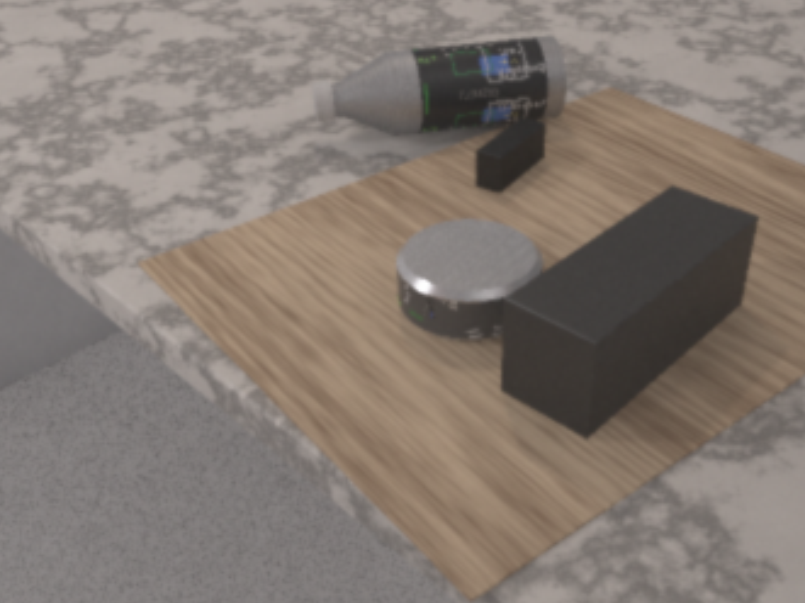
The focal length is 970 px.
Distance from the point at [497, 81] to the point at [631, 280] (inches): 11.8
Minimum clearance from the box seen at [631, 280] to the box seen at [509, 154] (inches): 5.4
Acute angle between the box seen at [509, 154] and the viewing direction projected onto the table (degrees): 36
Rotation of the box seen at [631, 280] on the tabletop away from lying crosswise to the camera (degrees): 45
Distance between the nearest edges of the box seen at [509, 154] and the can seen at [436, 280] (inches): 3.6
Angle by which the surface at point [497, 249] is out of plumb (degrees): 90
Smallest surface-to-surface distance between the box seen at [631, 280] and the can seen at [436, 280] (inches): 0.9
